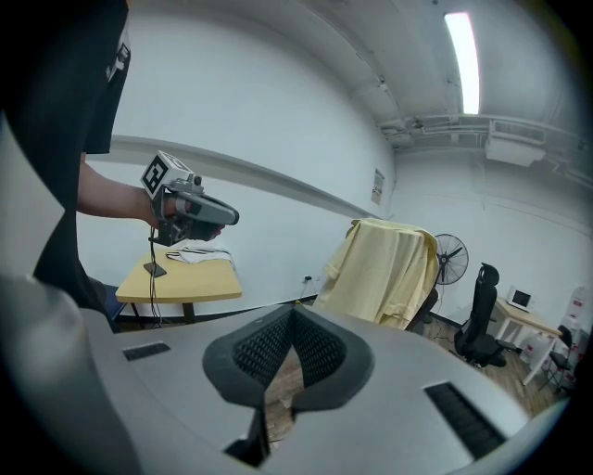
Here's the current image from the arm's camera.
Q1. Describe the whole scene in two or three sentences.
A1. The view looks past a gripper's dark, textured jaws into a white-walled room with a long ceiling light. On the left, a person in dark clothing holds a grey and black device above a light wooden table. Yellow fabric is draped over a chair in the middle, with a fan, black office chairs and a desk further to the right.

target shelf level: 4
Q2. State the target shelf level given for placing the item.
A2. The target shelf level is 4.

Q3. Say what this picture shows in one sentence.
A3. A wide-angle view from a gripper shows a white-walled room where a person holds a handheld device with a black-and-white marker cube, near a chair draped in yellow fabric.

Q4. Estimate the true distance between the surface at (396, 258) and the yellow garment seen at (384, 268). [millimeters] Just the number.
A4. 55

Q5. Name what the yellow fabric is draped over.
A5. A chair

